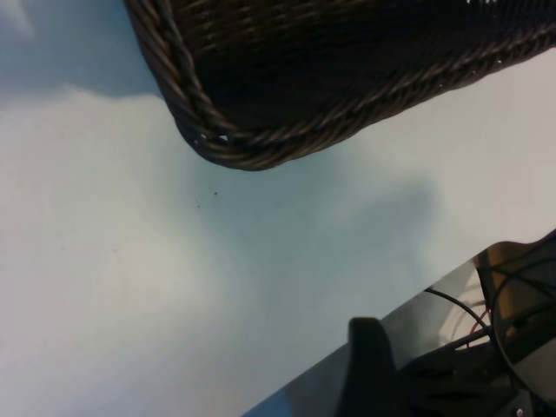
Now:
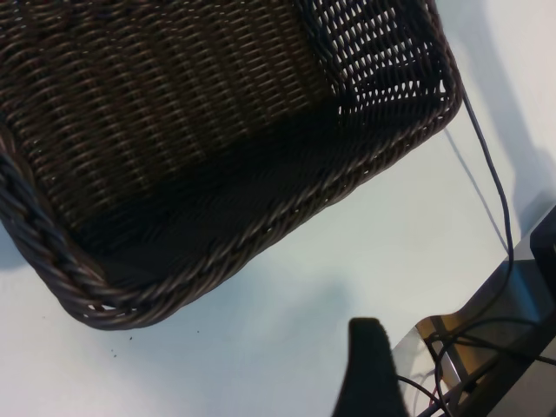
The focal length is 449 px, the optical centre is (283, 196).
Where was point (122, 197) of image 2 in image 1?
[231, 46]
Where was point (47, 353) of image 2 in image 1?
[141, 186]
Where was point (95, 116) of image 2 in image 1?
out of view
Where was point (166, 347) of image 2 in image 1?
[247, 210]
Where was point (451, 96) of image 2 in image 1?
out of view
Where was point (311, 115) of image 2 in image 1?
[435, 0]
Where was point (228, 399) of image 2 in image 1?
[294, 272]
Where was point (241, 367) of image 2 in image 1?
[311, 247]
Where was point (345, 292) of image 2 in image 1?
[423, 200]
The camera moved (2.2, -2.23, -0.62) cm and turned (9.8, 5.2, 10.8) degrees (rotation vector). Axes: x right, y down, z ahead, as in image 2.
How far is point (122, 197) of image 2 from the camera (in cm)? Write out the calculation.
Same point in image 1: (231, 46)
Lens distortion: small
Corrected for the turn = (231, 46) rotated by (-9.8, -5.2, -10.8) degrees = (172, 141)
Shift in y = 141 − 197 = -56 px
Pixels from centre = 141 − 196 = -55 px
Depth = (focal length × move down − pixels from centre × move ahead) / shift = (449 × (-2.23) − (-55) × (-0.62)) / (-56) = (-1001.27 − 34.1) / (-56) = -1035.37 / (-56) = 18.5 cm
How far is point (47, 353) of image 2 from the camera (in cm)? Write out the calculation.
Same point in image 1: (141, 186)
Lens distortion: small
Corrected for the turn = (141, 186) rotated by (-9.8, -5.2, -10.8) degrees = (100, 296)
Shift in y = 296 − 353 = -57 px
Pixels from centre = 296 − 196 = 100 px
Depth = (focal length × move down − pixels from centre × move ahead) / shift = (449 × (-2.23) − 100 × (-0.62)) / (-57) = (-1001.27 − (-62)) / (-57) = -939.27 / (-57) = 16.5 cm
